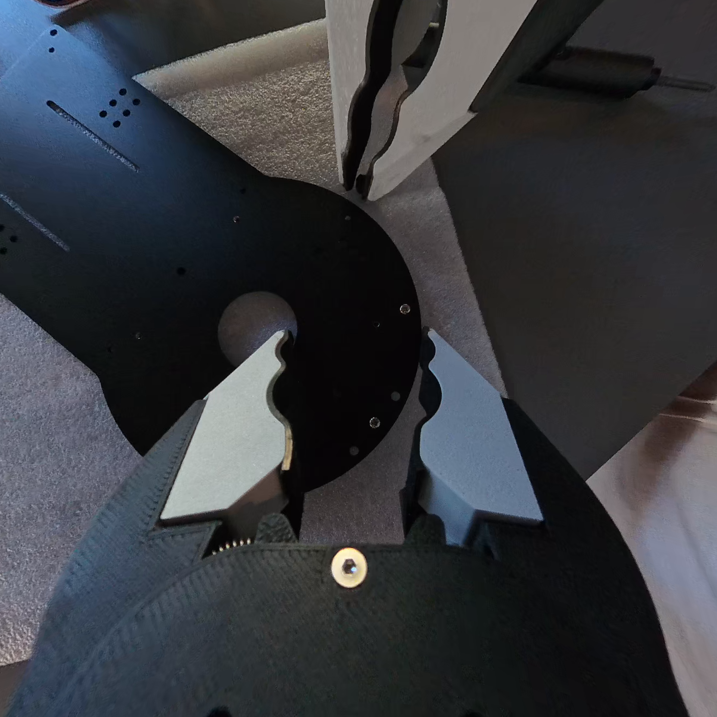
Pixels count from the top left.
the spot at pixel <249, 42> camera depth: 16.6 cm.
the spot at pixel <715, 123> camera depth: 16.1 cm.
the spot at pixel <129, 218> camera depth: 15.6 cm.
